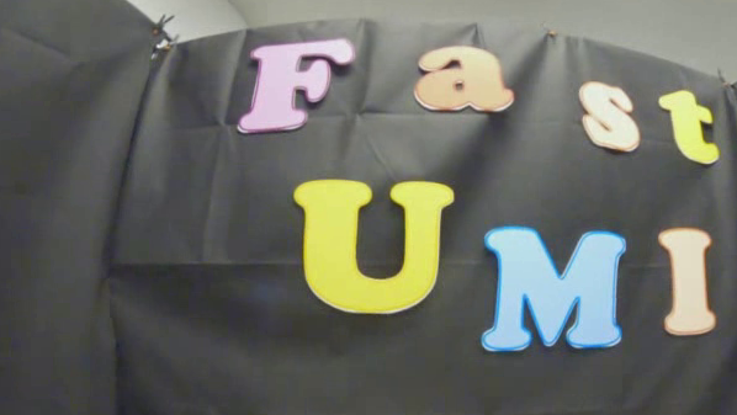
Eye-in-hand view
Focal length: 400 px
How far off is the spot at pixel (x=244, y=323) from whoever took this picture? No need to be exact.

About 89 cm.

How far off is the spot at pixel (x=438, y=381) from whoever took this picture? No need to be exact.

About 82 cm.

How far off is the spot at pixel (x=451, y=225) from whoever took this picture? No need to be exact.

About 91 cm.

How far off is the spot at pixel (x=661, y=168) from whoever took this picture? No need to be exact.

About 89 cm.

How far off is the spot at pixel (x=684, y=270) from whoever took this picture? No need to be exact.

About 79 cm.

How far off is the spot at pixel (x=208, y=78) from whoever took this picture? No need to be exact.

About 114 cm.

